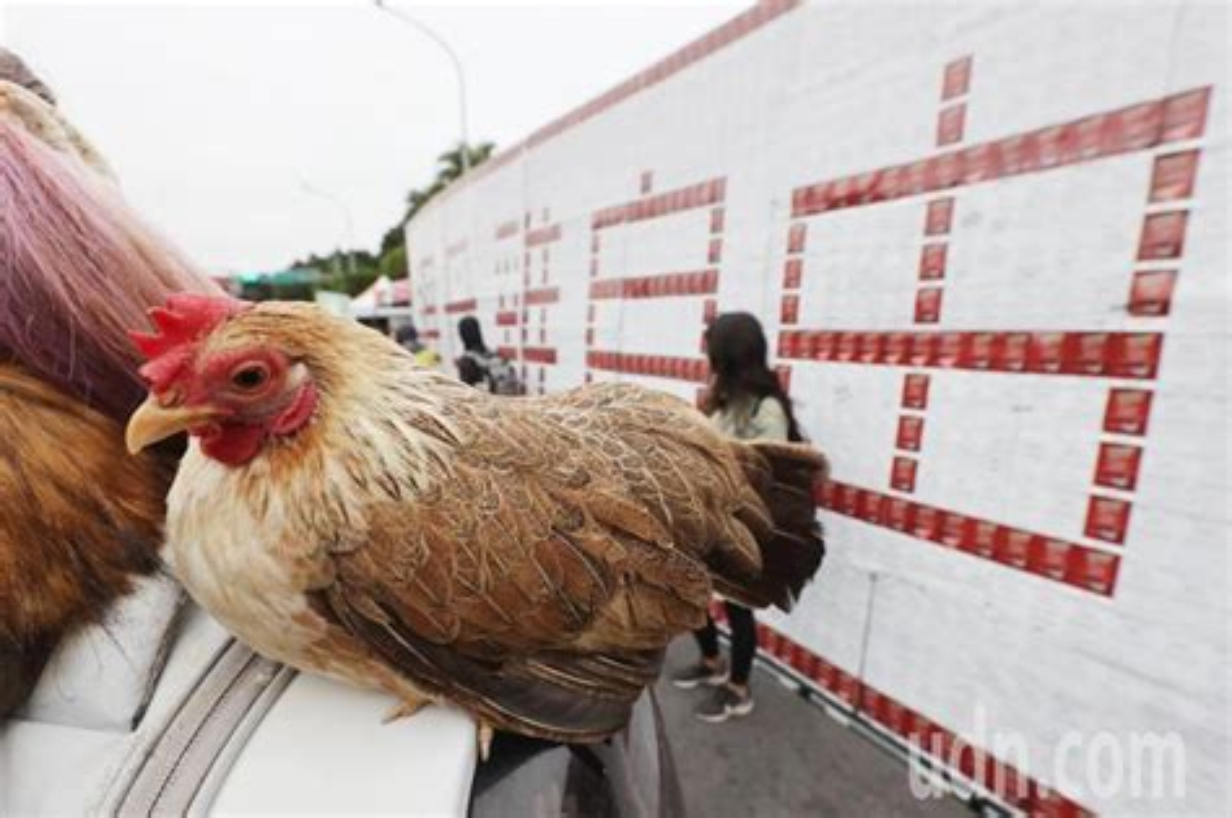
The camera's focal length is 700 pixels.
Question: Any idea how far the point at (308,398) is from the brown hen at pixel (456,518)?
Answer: 7.2 cm

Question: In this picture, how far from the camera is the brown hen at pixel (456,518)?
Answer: 27.4 cm

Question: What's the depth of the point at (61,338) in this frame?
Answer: 25.7 cm

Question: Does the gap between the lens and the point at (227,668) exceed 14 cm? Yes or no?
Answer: yes

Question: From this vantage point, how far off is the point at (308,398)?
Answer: 26.6 cm

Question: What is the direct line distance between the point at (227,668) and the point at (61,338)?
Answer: 13.6 cm

